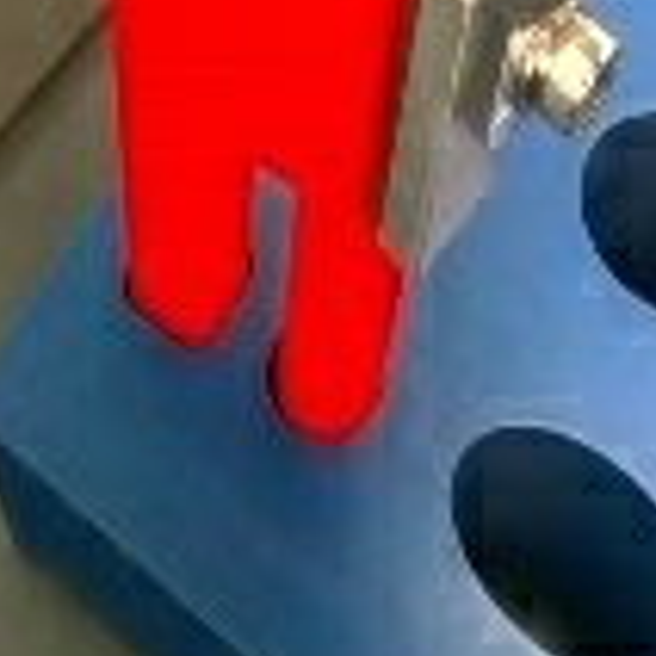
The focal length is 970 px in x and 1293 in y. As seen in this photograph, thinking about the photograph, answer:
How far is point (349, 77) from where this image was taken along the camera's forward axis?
5.29 inches

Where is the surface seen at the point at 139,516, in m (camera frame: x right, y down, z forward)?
(-0.036, 0.026, 0.181)

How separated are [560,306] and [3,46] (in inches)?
6.67

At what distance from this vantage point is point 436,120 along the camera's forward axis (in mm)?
121

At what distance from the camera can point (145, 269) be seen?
18.7 centimetres

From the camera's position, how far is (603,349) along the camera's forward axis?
202 millimetres

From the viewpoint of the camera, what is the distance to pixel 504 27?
11.3 cm

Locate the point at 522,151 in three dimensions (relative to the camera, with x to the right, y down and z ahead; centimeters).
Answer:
(4.3, -3.0, 22.2)

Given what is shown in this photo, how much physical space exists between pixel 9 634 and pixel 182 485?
0.214 feet

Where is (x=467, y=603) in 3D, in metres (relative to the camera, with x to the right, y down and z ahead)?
(0.024, 0.036, 0.178)

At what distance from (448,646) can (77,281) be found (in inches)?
3.65

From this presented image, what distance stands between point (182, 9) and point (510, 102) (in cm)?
5.1

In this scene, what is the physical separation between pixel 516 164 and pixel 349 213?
8.1cm

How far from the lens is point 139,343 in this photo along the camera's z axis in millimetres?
196

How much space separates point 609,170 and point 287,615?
117mm

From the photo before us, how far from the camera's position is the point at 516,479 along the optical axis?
20.7 cm

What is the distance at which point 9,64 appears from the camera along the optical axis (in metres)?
0.276

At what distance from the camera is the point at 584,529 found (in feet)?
0.688
